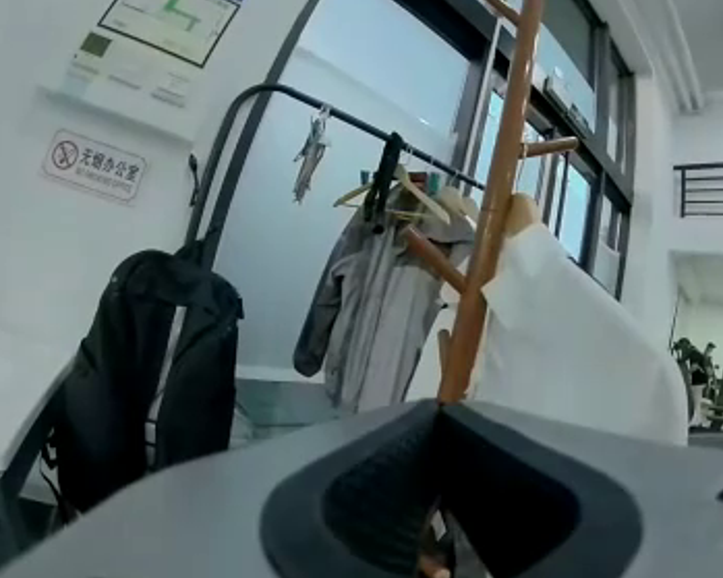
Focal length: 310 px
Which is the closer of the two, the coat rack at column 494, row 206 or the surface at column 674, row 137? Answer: the coat rack at column 494, row 206
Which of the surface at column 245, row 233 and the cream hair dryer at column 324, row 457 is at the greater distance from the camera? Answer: This photo doesn't show any cream hair dryer.
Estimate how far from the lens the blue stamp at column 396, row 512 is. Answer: I'd need a view that shows the blue stamp, and this one doesn't.
